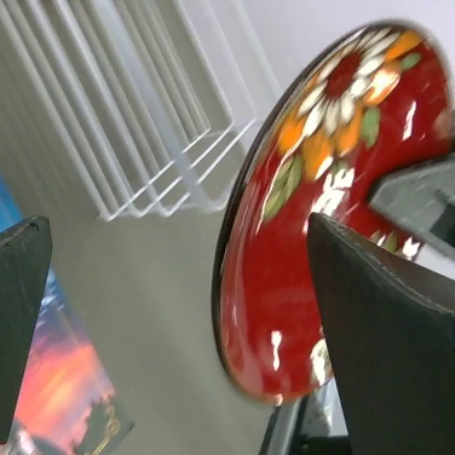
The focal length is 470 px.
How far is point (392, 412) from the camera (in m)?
0.088
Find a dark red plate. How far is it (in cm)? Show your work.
Location: (367, 113)
Endpoints: (270, 399), (385, 23)
Apparent size = √((385 - 270)² + (399 - 23)²) = 393 px
True size ≈ 14.3 cm
Distance from the camera = focal length × true size / apparent size = 470 × 14.3 / 393 = 17.1 cm
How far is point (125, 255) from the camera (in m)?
0.416
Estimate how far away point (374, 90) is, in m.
0.181
